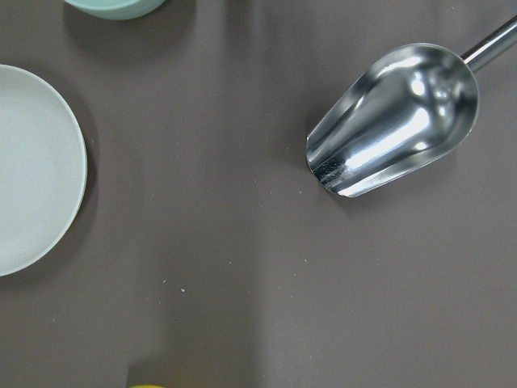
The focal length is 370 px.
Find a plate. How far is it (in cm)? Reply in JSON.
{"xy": [42, 141], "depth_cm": 36.5}
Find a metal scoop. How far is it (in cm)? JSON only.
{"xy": [405, 115], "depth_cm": 31.6}
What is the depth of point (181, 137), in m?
0.359
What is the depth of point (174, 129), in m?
0.360
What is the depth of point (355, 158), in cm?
32.7
